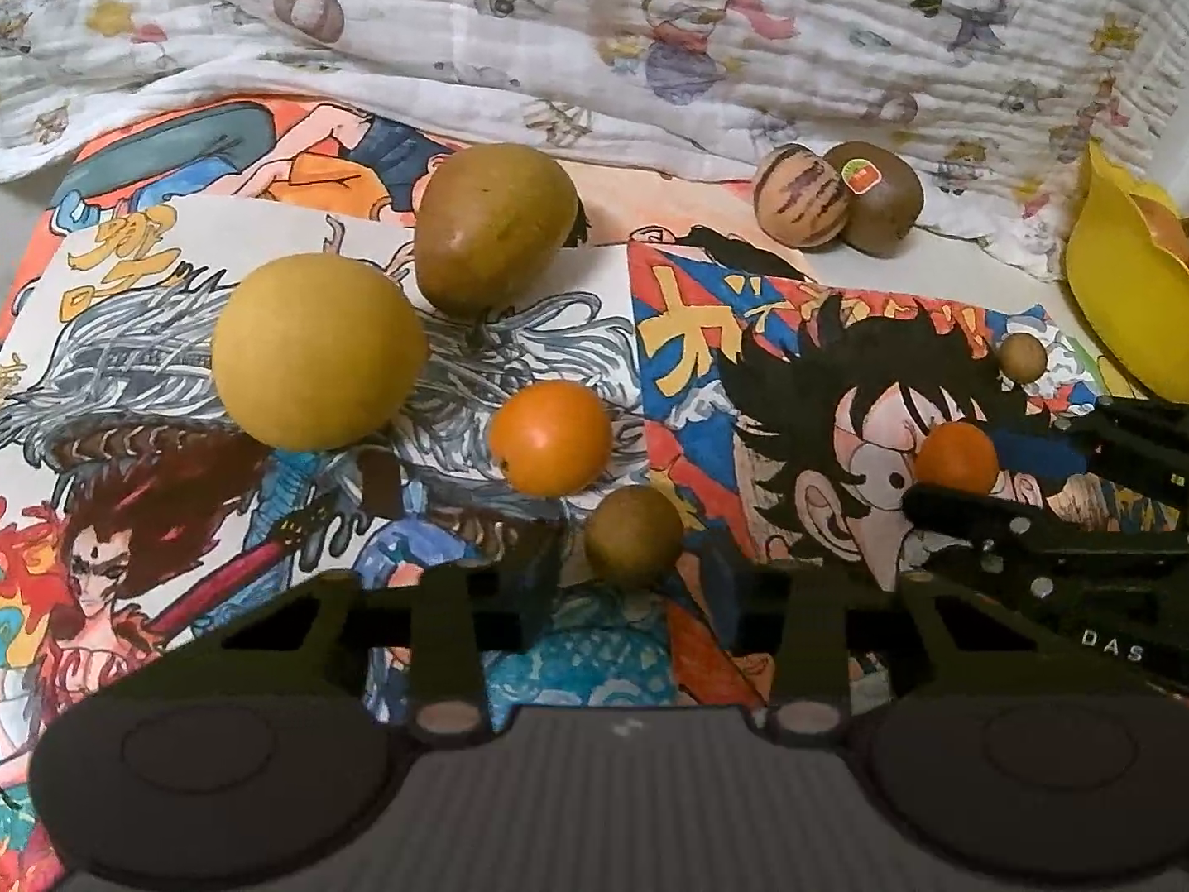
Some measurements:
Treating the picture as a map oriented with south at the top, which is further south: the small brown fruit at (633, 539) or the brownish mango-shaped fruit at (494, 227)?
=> the brownish mango-shaped fruit
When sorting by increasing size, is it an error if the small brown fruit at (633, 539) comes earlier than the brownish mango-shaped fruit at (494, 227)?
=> no
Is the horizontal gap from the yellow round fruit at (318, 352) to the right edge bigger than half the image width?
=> yes
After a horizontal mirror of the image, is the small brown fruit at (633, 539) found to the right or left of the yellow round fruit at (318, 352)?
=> left
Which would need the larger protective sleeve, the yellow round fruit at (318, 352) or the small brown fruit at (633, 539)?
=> the yellow round fruit
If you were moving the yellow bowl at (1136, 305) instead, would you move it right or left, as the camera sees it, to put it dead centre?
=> left
